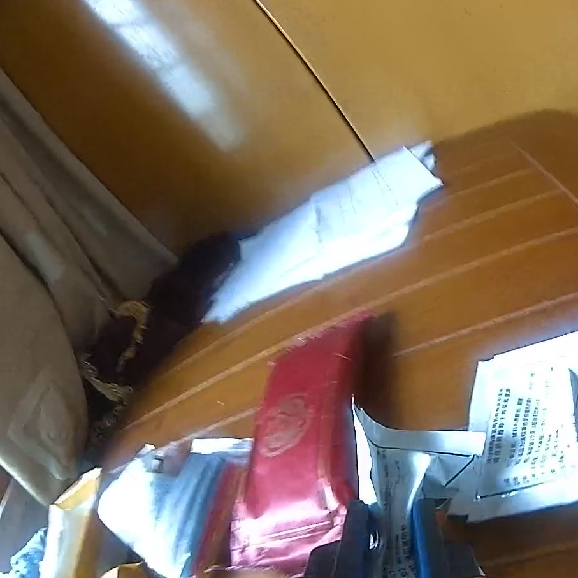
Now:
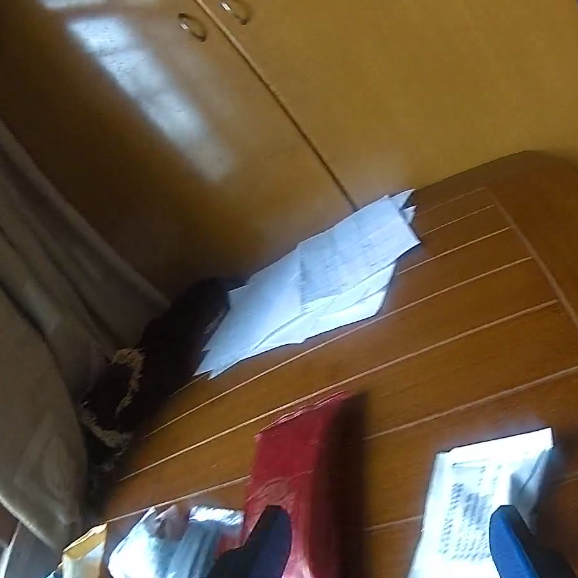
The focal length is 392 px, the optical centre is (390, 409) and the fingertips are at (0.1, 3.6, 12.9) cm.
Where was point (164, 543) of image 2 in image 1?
[160, 480]
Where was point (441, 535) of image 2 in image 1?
[490, 442]
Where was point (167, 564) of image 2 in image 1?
[163, 502]
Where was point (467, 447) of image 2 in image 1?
[511, 353]
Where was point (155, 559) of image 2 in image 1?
[150, 497]
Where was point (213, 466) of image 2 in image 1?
[219, 404]
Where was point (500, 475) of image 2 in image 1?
[553, 378]
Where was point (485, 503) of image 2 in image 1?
[539, 405]
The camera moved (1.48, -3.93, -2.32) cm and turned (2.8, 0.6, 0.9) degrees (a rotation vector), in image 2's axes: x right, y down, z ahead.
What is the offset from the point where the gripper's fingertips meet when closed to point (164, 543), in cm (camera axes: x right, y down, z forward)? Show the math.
Same point in image 1: (160, 480)
Lens distortion: too large to triangulate
Estimated depth ≈ 23.7 cm
Right of the camera ≈ -16.4 cm
Down from the camera ≈ 9.7 cm
Offset = (right, down, depth) - fingertips = (-16.4, 9.7, 23.7) - (0.1, 3.6, 12.9) = (-16.5, 6.1, 10.8) cm
Between the fingers? no
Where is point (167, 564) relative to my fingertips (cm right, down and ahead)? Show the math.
Same point in image 1: (163, 502)
Lens distortion: too large to triangulate
Estimated depth ≈ 23.2 cm
Right of the camera ≈ -16.0 cm
Down from the camera ≈ 11.2 cm
Offset = (right, down, depth) - fingertips = (-16.0, 11.2, 23.2) - (0.1, 3.6, 12.9) = (-16.1, 7.6, 10.3) cm
Between the fingers? no
